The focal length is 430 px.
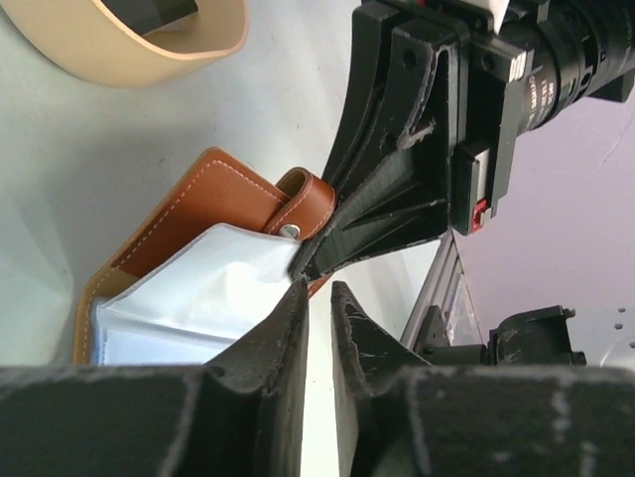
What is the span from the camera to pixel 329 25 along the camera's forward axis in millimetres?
424

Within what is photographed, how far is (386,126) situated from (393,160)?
0.015 m

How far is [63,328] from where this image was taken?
0.149 metres

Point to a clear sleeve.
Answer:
(198, 298)

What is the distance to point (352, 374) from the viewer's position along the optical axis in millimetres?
70

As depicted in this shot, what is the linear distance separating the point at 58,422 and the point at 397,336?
404 millimetres

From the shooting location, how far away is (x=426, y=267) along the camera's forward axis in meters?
0.543

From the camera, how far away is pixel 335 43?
428 millimetres

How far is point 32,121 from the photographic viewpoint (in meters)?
0.154

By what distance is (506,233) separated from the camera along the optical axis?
2.191ft

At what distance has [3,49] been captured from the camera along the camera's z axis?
0.151 m

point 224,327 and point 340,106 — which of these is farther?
point 340,106

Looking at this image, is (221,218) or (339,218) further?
(339,218)

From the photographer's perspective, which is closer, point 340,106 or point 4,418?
point 4,418

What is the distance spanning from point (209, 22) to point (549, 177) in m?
0.557

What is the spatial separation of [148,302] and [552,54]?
191 mm

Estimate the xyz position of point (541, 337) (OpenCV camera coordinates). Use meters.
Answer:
(0.196, 0.087, 0.368)

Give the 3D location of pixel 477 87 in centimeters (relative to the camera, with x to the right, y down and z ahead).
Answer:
(6.1, -5.7, 16.2)
